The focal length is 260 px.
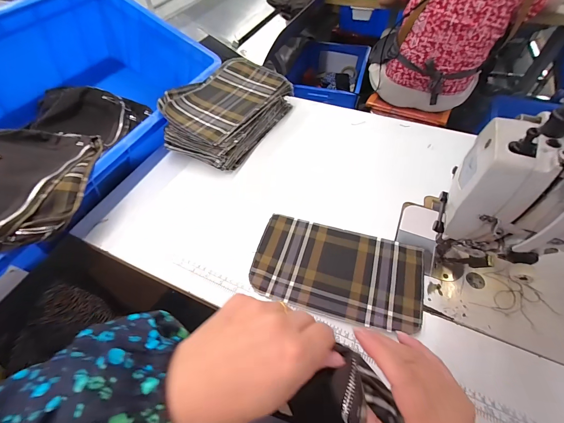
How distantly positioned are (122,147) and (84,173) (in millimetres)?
86

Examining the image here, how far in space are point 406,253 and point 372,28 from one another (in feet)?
5.272

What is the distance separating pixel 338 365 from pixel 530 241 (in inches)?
7.57

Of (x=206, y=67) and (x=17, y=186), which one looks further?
(x=206, y=67)

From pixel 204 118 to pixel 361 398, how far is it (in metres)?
0.508

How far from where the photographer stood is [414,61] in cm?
89.9

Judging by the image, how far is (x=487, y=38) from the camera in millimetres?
810

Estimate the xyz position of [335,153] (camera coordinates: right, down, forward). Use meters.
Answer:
(0.119, -0.127, 0.585)

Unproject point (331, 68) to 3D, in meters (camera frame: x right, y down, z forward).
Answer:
(0.266, -0.768, 1.419)

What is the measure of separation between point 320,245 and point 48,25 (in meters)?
0.757

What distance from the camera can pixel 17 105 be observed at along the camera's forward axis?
622mm

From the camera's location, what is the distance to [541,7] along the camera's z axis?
0.769 m

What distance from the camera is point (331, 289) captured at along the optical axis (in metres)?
0.386

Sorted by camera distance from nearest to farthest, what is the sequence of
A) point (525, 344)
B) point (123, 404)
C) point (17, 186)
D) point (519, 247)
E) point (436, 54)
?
1. point (123, 404)
2. point (519, 247)
3. point (525, 344)
4. point (17, 186)
5. point (436, 54)

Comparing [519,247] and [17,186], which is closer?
[519,247]

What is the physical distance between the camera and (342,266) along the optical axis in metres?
0.407

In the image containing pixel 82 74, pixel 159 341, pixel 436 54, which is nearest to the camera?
pixel 159 341

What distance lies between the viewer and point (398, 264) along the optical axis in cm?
40.0

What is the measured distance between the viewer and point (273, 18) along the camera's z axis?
1.080 metres

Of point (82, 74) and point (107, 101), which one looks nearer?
point (107, 101)

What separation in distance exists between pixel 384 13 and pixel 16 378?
1.895 meters

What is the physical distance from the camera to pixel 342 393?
205 millimetres

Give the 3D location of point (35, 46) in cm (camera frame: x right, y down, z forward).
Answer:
(-54.5, -36.5, 58.5)
